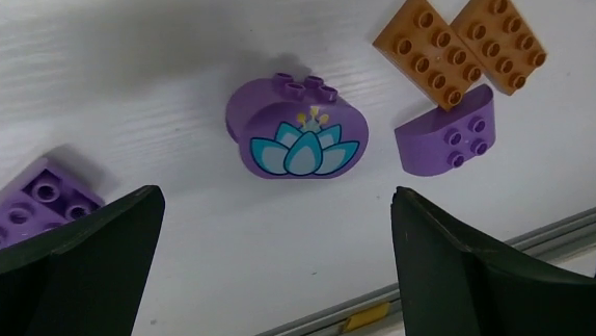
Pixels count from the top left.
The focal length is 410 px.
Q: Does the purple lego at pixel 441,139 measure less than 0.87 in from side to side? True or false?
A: false
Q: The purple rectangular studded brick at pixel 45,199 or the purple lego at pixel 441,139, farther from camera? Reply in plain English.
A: Farther: the purple lego
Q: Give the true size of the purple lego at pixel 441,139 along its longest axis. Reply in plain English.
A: Estimated 2 in.
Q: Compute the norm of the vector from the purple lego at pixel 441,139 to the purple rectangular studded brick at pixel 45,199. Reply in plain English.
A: The distance is about 8 in.
